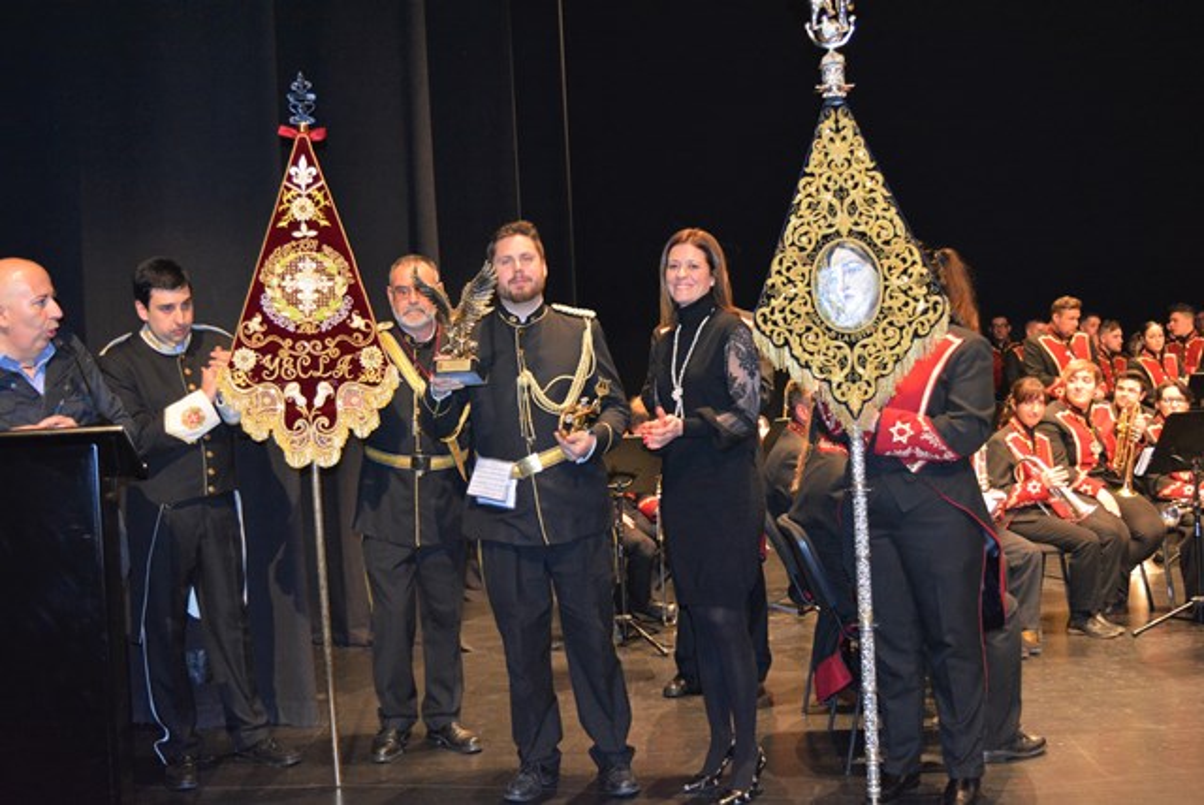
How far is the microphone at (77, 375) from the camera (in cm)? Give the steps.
Edges: (77, 338), (77, 426)
Physical span parallel to the image plane ~ 28.7 cm
Span in pixels = 426 - 338 = 88 px
Focal length ~ 1420 px
Depth = focal length * physical span / span in pixels = 1420 * 28.7 / 88 = 463.1 cm
